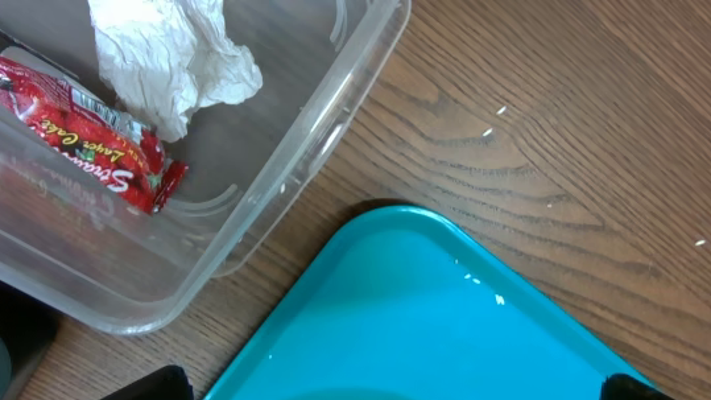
### Where does the red wrapper near column 95, row 133 sit laterally compared with the fingertips?
Left: 135 mm.

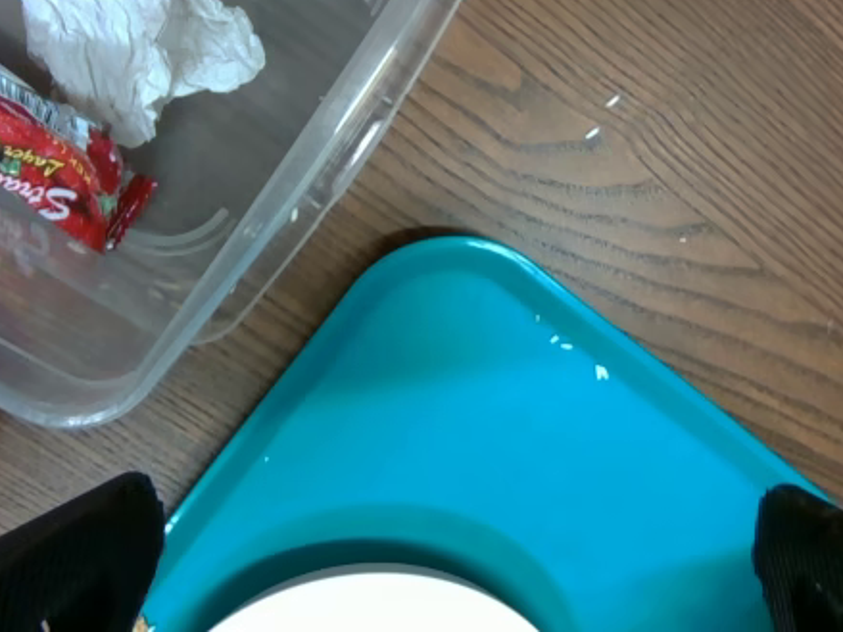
### Where does the red snack wrapper near column 22, row 135 sit laterally compared with the fingertips?
Left: 135 mm.

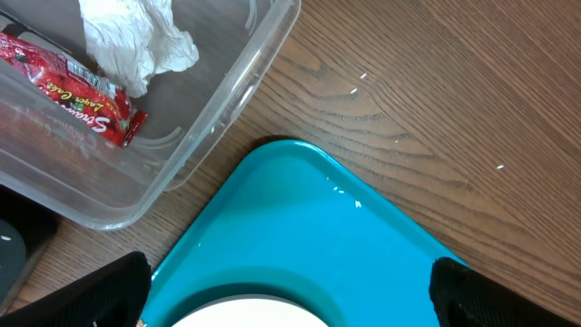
### Where does the red snack wrapper near column 83, row 92 sit laterally compared with the fingertips?
Left: 135 mm.

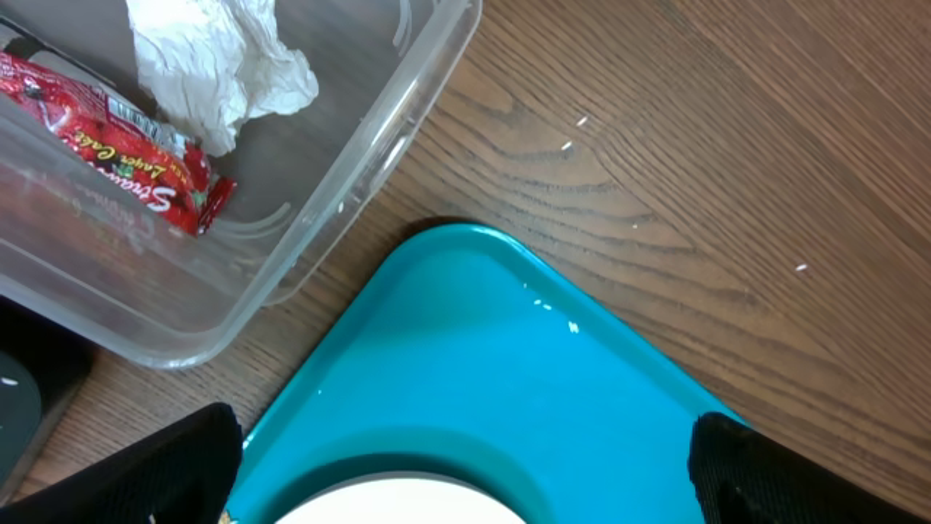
### Where does the red wrapper near column 134, row 147 sit laterally compared with the fingertips?
Left: 135 mm.

